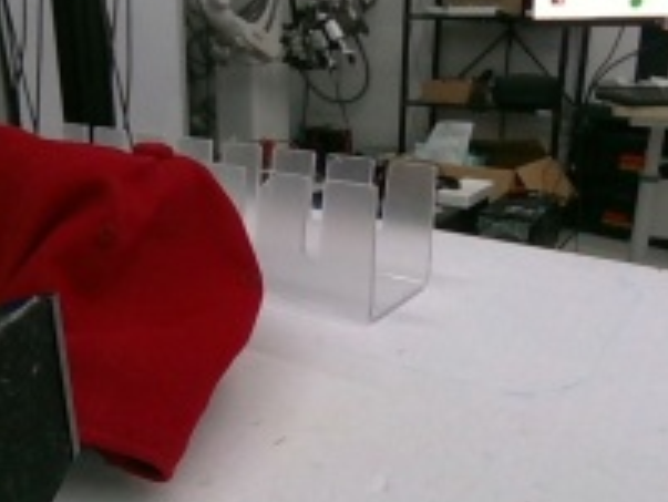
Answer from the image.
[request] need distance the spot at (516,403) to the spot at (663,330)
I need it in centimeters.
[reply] ~11.4 cm
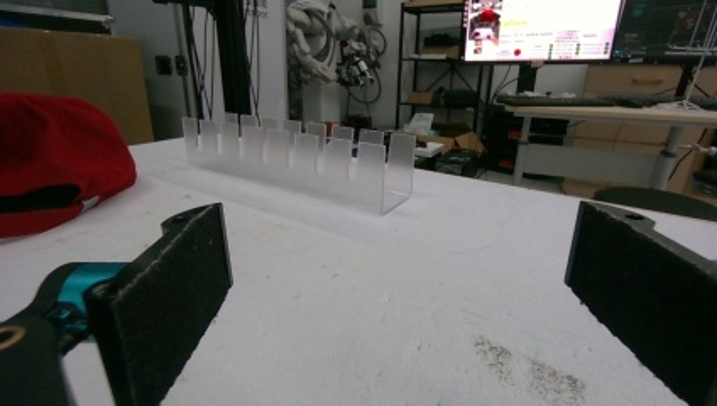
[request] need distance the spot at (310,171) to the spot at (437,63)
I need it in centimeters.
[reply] ~327.4 cm
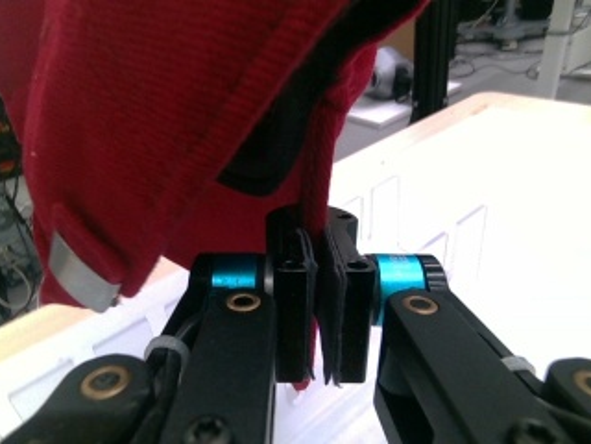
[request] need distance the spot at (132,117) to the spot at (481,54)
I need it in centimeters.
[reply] ~333.5 cm
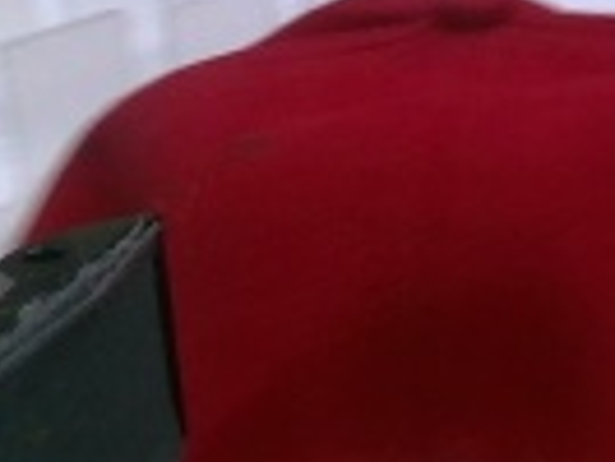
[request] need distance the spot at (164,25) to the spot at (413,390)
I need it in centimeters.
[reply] ~14.1 cm
